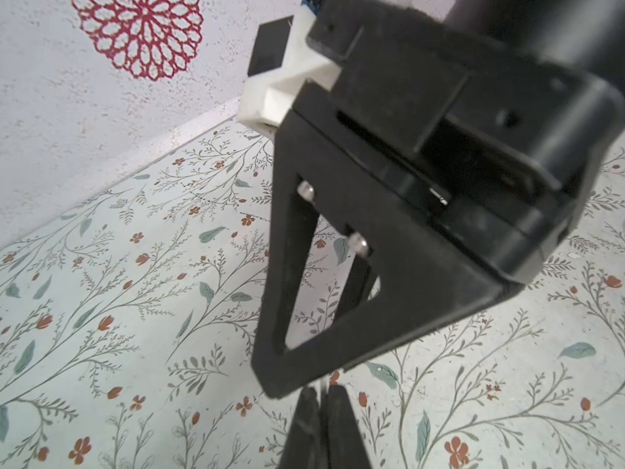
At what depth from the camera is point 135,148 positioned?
52.1 cm

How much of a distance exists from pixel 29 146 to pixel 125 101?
0.136 meters

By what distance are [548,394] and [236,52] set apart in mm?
619

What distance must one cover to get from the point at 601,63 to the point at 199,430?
286 mm

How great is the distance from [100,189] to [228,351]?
38.0 cm

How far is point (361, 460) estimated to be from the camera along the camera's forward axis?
0.062 m

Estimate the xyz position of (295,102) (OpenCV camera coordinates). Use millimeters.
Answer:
(-5, -36, 88)

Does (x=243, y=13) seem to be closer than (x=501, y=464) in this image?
No

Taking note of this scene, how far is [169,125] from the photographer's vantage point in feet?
1.767

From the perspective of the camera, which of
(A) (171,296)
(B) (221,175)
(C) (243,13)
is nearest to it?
(A) (171,296)

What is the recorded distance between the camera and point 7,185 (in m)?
0.439

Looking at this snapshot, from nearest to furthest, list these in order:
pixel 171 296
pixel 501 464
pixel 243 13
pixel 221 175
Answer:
1. pixel 501 464
2. pixel 171 296
3. pixel 221 175
4. pixel 243 13

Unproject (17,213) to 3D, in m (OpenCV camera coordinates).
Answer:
(-0.425, -0.029, 0.459)

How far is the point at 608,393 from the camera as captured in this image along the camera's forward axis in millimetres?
199

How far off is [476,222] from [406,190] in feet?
0.055

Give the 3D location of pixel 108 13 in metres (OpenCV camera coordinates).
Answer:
(-0.278, -0.285, 0.427)

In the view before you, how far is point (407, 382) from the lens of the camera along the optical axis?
22.8cm

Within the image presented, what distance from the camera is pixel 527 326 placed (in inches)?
9.25

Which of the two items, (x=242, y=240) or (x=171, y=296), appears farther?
(x=242, y=240)

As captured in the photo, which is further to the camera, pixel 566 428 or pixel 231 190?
pixel 231 190

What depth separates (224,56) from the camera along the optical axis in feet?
1.788

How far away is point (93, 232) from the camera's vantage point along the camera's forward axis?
0.413m

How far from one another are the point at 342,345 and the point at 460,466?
0.595 feet
